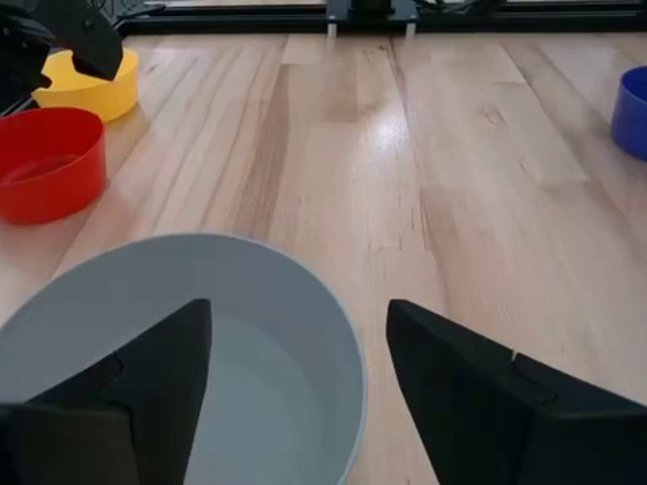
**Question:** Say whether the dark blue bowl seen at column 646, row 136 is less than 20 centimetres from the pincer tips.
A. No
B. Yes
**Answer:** A.

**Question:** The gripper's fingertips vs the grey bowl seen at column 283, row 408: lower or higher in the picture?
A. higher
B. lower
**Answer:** A.

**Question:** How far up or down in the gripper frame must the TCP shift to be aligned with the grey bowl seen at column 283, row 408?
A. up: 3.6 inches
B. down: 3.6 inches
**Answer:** B.

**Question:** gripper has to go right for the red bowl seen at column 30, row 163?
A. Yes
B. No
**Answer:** B.

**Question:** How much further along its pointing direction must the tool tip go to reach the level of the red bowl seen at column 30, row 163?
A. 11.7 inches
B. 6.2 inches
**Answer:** A.

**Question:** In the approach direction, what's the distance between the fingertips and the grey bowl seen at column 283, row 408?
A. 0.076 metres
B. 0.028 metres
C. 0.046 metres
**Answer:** A.

